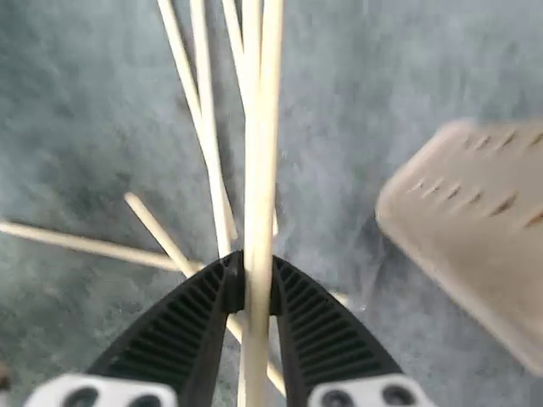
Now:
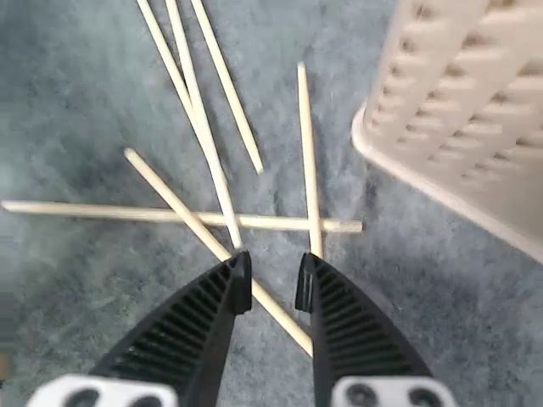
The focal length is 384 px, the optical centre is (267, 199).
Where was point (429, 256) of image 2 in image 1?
[420, 332]
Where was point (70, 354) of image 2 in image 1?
[72, 369]
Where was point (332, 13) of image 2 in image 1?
[385, 52]
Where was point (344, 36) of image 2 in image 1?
[392, 84]
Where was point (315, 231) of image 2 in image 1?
hidden
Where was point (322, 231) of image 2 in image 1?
hidden
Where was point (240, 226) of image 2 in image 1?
hidden
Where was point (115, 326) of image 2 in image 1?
hidden
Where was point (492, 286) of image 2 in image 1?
[465, 364]
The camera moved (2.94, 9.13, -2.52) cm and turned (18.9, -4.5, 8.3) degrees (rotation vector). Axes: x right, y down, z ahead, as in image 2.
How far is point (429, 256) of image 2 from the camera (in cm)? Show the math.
Match in image 1: (420, 332)
Lens distortion: small
Without the rotation = (420, 332) rotated by (-18.9, 4.5, -8.3) degrees = (523, 474)
Shift in y = 474 - 256 = 218 px
Pixels from centre = 474 - 199 = 275 px
Depth = (focal length * move down - pixels from centre * move ahead) / shift = (384 * 9.13 - 275 * (-2.52)) / 218 = (3505.92 - (-693)) / 218 = 4198.92 / 218 = 19.3 cm
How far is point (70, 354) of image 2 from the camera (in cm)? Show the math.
Match in image 1: (72, 369)
Lens distortion: small
Without the rotation = (72, 369) rotated by (-18.9, 4.5, -8.3) degrees = (107, 576)
Shift in y = 576 - 354 = 222 px
Pixels from centre = 576 - 199 = 377 px
Depth = (focal length * move down - pixels from centre * move ahead) / shift = (384 * 9.13 - 377 * (-2.52)) / 222 = (3505.92 - (-950.04)) / 222 = 4455.96 / 222 = 20.1 cm
